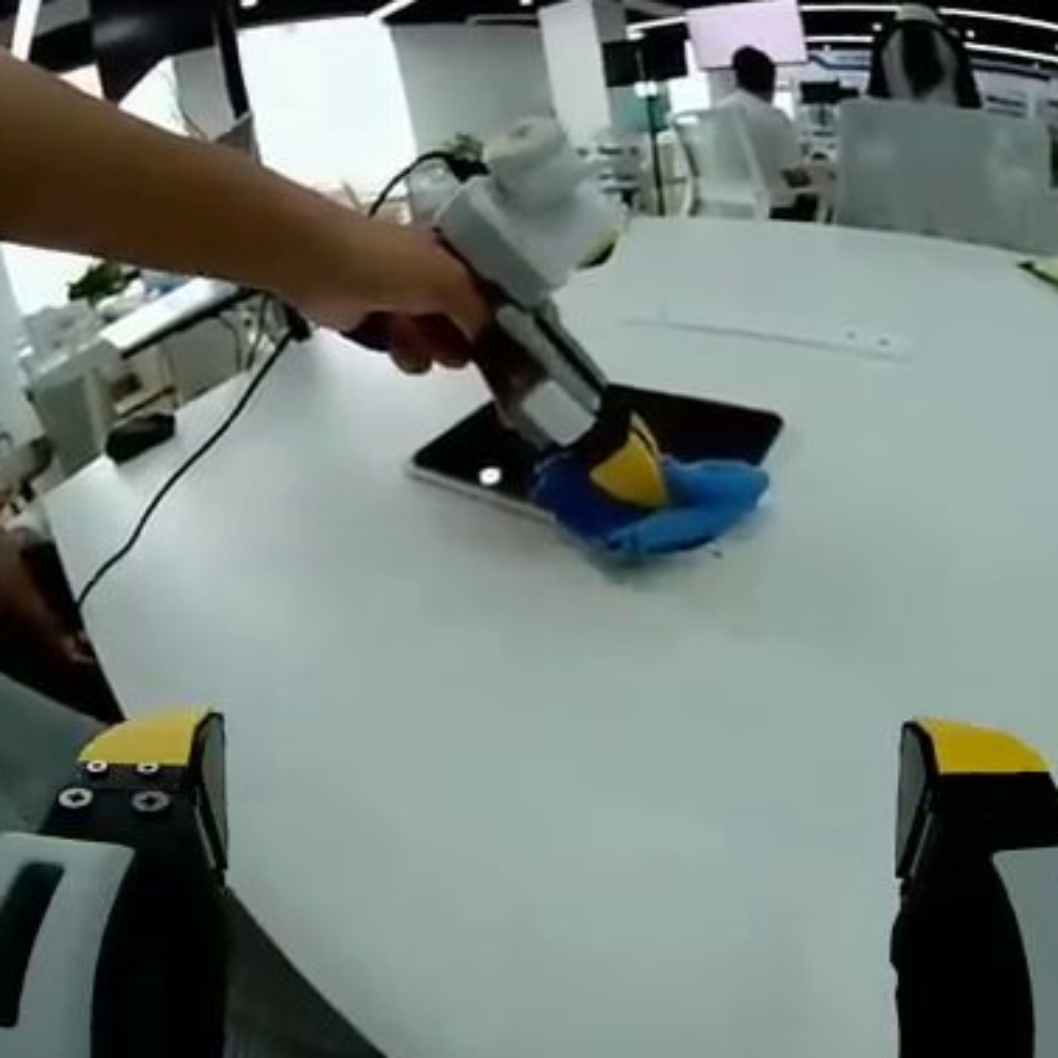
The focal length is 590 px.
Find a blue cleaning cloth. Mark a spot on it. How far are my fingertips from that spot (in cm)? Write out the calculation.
Where the fingertips would meet: at (577, 696), depth ≈ 12.8 cm
Blue cleaning cloth: at (714, 495), depth ≈ 29.3 cm
Forward = object depth - fingertip depth = 29.3 - 12.8 = 16.5 cm
Right of the fingertips ≈ 8.4 cm
Down from the fingertips ≈ -3.5 cm
Straight-line distance = √(forward² + right² + down²) = √(16.5² + 8.4² + (-3.5)²) = 18.8 cm
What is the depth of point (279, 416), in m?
0.579
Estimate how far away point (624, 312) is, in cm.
64.5
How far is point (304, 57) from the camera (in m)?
3.883
